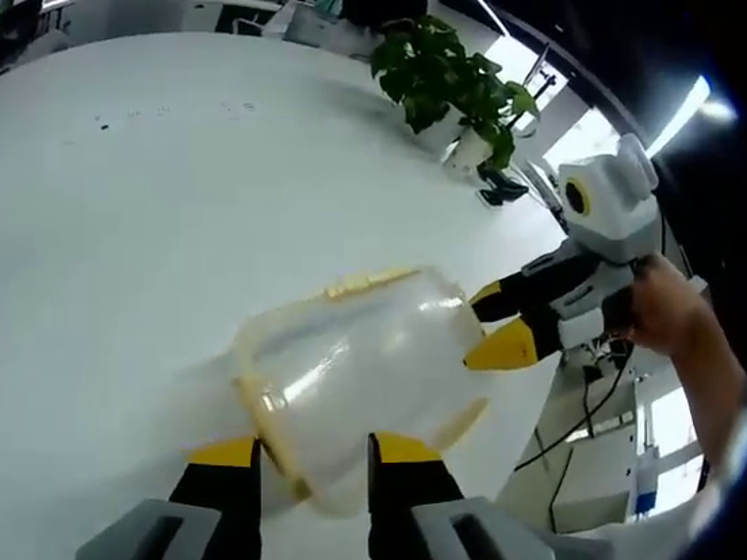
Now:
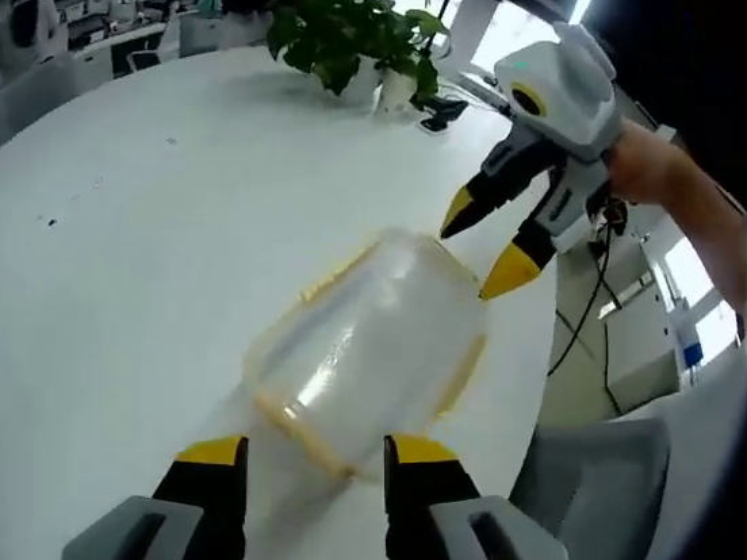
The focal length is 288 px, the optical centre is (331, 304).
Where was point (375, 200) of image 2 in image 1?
[415, 242]
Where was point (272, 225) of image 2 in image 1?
[313, 223]
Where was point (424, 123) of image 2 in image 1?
[482, 192]
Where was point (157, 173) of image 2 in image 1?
[224, 130]
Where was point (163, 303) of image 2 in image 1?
[179, 248]
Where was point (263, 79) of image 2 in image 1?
[352, 91]
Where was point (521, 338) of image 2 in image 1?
[503, 423]
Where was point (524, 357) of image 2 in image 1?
[499, 442]
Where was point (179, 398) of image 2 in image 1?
[155, 345]
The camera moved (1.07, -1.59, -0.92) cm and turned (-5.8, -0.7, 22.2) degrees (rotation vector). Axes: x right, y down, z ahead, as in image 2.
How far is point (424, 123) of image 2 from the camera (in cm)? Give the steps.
In image 1: (482, 192)
Lens distortion: too large to triangulate
Estimated depth ≈ 51.4 cm
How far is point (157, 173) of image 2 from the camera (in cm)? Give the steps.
In image 1: (224, 130)
Lens distortion: too large to triangulate
Estimated depth ≈ 28.9 cm
